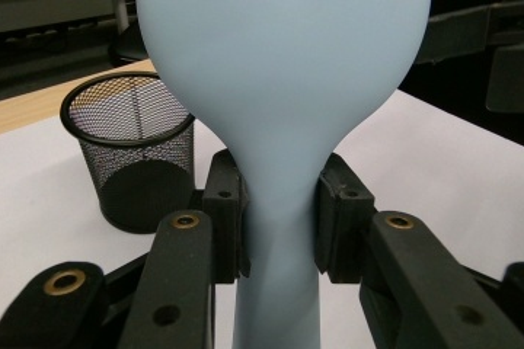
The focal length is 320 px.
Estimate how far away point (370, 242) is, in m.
0.076
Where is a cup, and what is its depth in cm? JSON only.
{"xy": [125, 118], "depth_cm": 26.5}
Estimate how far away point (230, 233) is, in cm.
7.9
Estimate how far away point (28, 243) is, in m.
0.243
